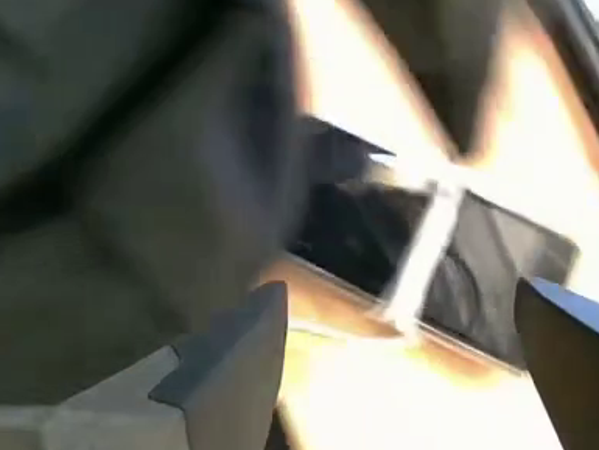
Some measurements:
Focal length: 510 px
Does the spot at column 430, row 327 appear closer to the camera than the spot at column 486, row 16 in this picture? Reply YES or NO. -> NO.
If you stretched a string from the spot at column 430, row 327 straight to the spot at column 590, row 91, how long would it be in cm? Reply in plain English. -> The segment joining the spot at column 430, row 327 and the spot at column 590, row 91 has a length of 17.7cm.
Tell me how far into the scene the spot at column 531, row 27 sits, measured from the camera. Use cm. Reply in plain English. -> From the viewpoint of this photo, the spot at column 531, row 27 is 30.0cm away.
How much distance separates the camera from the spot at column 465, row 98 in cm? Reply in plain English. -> The image puts the spot at column 465, row 98 at a depth of 14.3cm.
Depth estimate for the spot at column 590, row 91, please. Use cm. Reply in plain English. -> In camera coordinates, the spot at column 590, row 91 has a depth of 27.7cm.
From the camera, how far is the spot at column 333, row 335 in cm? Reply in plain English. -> Looking through the camera, the spot at column 333, row 335 is about 21.9cm away.
